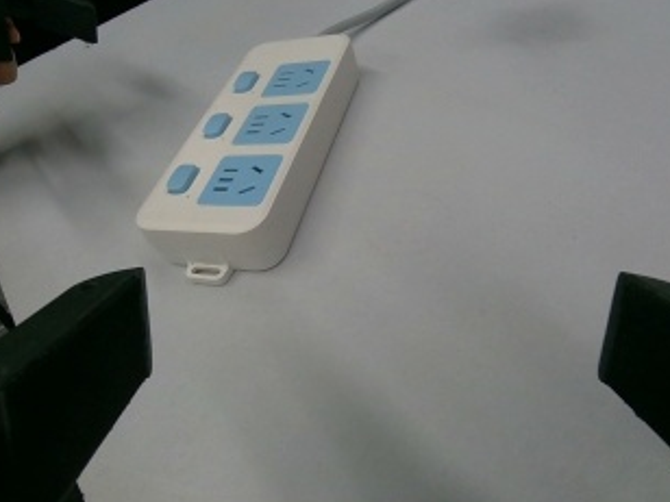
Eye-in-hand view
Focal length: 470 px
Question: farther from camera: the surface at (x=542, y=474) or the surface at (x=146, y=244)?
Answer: The surface at (x=146, y=244)

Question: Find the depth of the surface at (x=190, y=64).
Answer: Approximately 384mm

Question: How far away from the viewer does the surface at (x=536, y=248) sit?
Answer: Approximately 195mm

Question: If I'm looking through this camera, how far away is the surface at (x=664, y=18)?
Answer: Approximately 270mm

